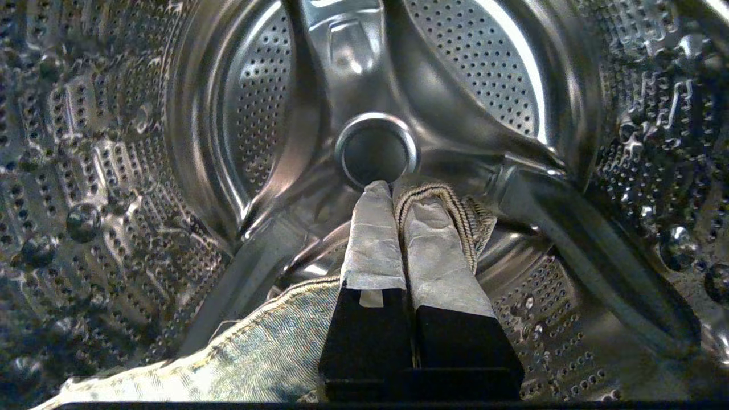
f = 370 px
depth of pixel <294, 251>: 59.7 cm.
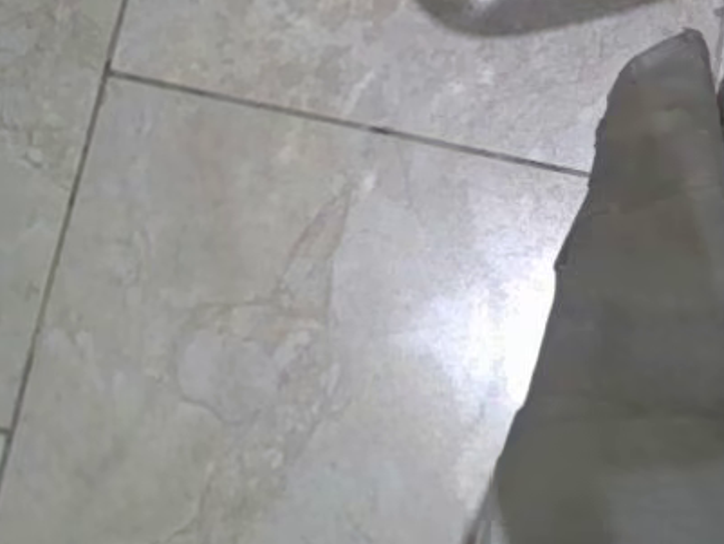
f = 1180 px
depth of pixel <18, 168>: 71.6 cm.
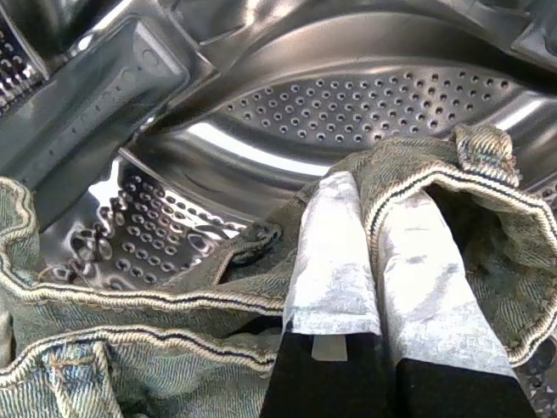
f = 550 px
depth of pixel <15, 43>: 45.3 cm.
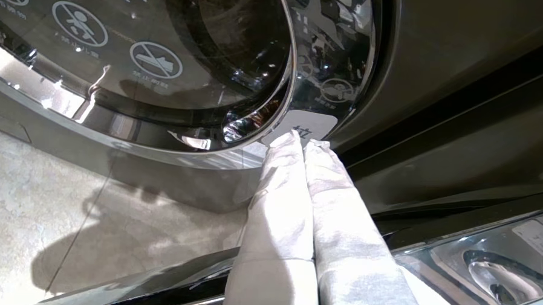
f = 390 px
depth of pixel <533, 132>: 36.3 cm.
